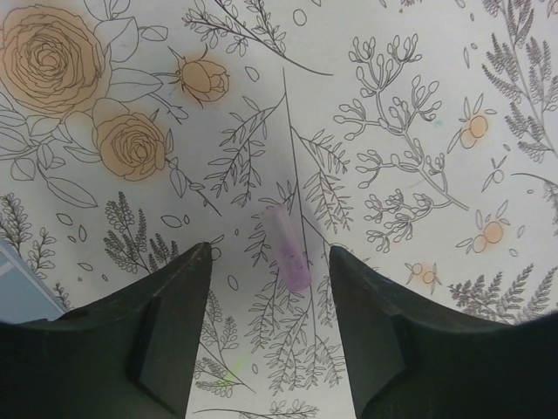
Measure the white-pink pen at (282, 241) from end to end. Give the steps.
Physical size ≈ 4.3 cm
Edge pixels: (270, 207), (301, 289)
Size in the image = √((301 − 270)² + (289 − 207)²) = 88 px
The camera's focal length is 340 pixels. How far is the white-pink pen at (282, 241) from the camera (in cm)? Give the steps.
Distance = focal length × physical size ÷ size in the image = 340 × 4.3 ÷ 88 = 16.6 cm
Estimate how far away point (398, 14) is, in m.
0.151
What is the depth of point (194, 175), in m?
0.146
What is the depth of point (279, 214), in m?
0.156
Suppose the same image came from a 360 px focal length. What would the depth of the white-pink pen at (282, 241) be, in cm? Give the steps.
Distance = focal length × physical size ÷ size in the image = 360 × 4.3 ÷ 88 = 17.6 cm
